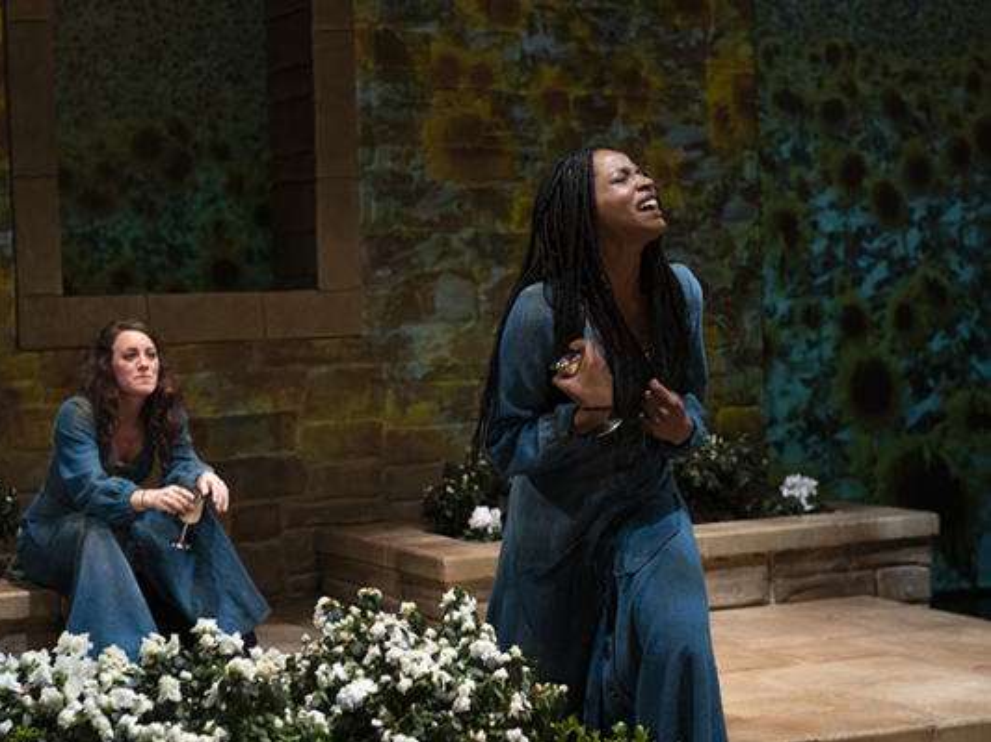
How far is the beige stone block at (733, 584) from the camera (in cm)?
1336.7
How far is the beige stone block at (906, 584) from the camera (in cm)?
1410.3
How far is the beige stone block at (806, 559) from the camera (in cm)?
1369.5
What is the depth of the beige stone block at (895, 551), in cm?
1408.1
